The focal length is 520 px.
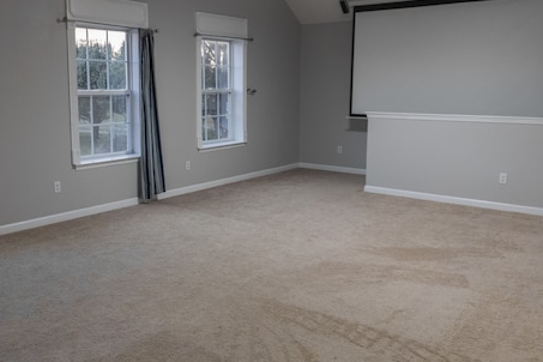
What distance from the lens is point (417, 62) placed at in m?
7.22

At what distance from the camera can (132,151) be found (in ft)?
19.3

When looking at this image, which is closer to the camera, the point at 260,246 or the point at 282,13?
the point at 260,246

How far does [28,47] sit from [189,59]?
85.0 inches

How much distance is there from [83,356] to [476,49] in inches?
238

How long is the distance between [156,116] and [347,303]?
339cm

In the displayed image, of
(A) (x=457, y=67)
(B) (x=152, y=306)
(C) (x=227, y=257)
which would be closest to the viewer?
(B) (x=152, y=306)

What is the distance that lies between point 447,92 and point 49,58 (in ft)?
16.6

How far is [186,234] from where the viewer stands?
188 inches

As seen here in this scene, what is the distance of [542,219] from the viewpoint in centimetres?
561

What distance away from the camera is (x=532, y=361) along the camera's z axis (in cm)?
278

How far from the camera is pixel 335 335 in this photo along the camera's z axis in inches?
117

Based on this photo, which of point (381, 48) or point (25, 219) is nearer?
point (25, 219)

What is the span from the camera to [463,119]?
19.9 feet

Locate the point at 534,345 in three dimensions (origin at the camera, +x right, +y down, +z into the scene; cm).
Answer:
(140, 88, 294)

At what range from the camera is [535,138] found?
5.71 metres

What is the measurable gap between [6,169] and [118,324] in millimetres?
2392

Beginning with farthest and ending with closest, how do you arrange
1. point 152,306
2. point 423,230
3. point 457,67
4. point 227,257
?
1. point 457,67
2. point 423,230
3. point 227,257
4. point 152,306

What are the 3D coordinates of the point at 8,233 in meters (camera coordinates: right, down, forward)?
(-2.43, 0.48, 4.65)

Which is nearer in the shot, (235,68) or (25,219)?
(25,219)

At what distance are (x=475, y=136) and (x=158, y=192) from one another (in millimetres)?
3679

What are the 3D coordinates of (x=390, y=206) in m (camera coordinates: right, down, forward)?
(1.35, 0.29, 6.05)

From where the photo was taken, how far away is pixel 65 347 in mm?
2731
